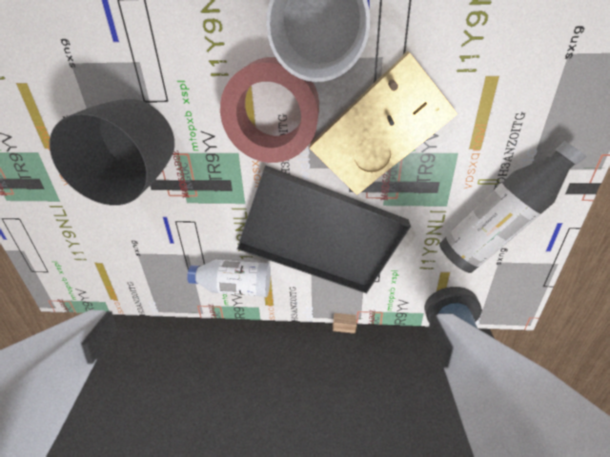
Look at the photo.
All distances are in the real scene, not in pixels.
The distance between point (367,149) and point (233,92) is 18.1 centimetres.
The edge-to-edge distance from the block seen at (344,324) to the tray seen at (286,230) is 7.1 centimetres.
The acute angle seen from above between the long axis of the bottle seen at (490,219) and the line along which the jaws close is 60°.
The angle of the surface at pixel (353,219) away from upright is 90°.
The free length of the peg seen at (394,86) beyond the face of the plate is 2.0 centimetres.
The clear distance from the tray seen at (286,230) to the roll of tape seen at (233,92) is 2.4 centimetres.
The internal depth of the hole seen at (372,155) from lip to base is 0.7 centimetres.
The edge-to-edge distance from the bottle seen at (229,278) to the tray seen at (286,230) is 0.9 centimetres.
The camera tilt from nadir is 33°.
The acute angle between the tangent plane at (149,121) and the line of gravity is 4°.
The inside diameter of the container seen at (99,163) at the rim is 10.8 centimetres.
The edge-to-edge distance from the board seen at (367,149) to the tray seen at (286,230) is 1.3 centimetres.
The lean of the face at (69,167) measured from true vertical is 1°.
